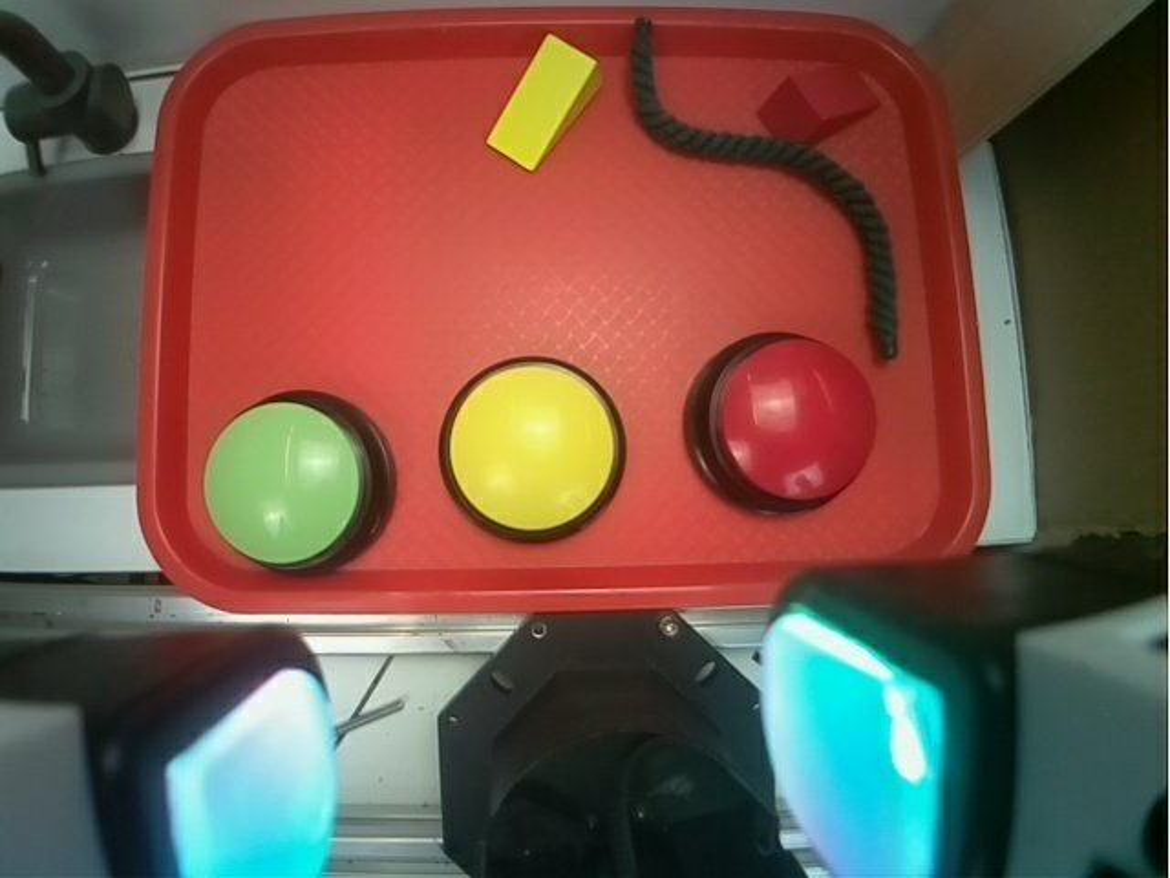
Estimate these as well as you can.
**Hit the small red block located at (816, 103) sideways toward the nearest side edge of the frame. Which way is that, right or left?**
right

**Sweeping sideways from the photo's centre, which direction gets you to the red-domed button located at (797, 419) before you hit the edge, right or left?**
right

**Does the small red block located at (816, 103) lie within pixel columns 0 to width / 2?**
no

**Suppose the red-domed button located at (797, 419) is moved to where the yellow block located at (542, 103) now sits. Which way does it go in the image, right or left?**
left

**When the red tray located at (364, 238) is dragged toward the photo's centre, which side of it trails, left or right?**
left

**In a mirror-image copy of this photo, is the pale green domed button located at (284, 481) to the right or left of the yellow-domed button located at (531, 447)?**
right

